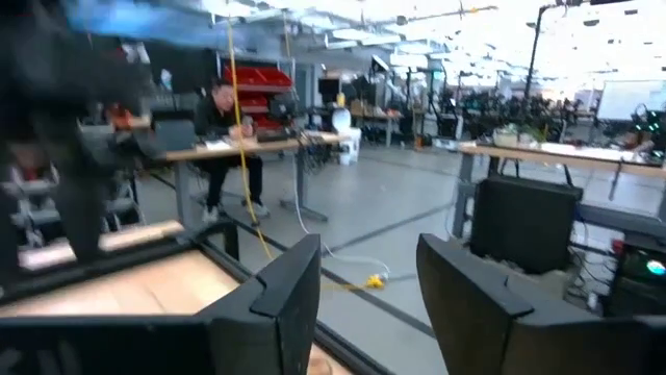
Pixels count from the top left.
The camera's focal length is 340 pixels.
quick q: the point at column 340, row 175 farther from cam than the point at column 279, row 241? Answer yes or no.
yes
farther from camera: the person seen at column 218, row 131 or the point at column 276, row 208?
the point at column 276, row 208
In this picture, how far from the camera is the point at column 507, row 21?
16.2 ft
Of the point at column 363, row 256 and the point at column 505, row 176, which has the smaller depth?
the point at column 505, row 176
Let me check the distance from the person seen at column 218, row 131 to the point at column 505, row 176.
7.2 ft
